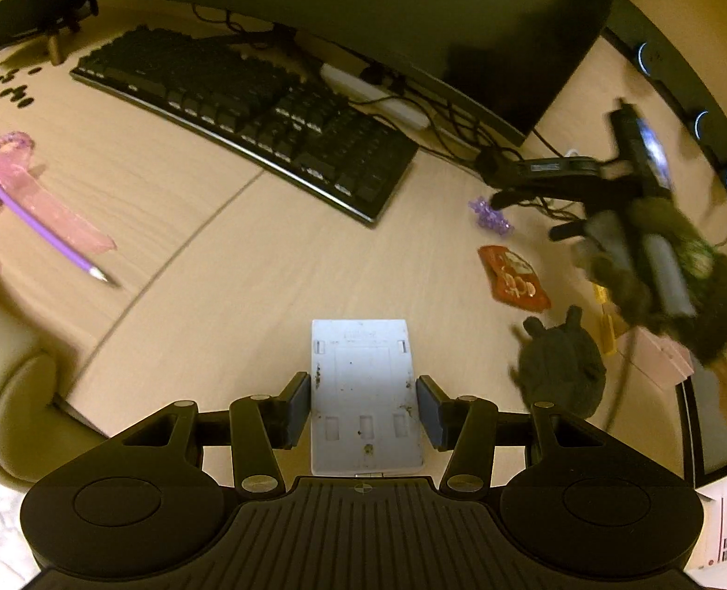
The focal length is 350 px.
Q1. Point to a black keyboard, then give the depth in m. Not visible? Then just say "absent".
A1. (253, 116), 0.280 m

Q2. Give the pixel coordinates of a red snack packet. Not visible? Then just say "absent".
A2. (513, 278)

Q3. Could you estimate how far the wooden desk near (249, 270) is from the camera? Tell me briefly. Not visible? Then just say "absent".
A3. I'd estimate 0.228 m.

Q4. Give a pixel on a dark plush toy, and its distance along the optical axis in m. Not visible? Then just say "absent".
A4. (559, 368), 0.244 m

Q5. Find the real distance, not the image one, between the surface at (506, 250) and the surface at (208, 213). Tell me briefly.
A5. My estimate is 0.289 m.

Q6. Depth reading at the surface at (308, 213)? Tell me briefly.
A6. 0.279 m, roughly.

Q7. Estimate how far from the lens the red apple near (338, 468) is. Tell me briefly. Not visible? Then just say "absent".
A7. absent

